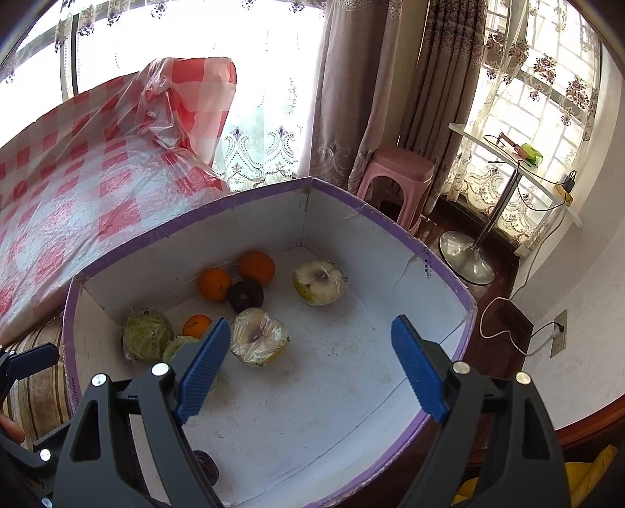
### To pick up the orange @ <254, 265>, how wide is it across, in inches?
1.8 inches

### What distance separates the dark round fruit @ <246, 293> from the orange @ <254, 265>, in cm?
About 3.8 centimeters.

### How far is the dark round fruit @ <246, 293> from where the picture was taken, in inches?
10.5 inches from the camera.

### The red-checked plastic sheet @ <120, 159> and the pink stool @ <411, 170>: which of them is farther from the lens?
Looks like the pink stool.

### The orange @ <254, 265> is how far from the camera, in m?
Depth: 0.287 meters.

